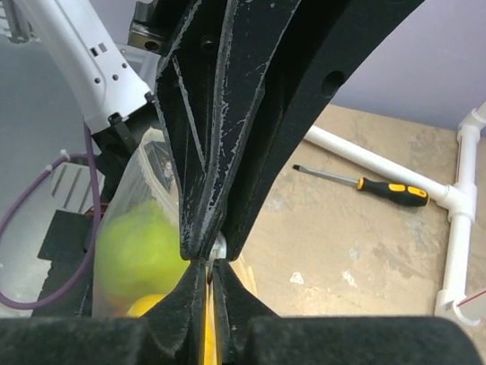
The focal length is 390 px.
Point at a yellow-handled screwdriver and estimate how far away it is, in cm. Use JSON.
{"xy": [404, 194], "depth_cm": 56.1}
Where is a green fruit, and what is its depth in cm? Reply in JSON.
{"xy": [139, 266], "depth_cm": 28.3}
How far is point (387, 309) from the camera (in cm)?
48.3
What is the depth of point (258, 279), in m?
0.481
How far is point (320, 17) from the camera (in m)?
0.117
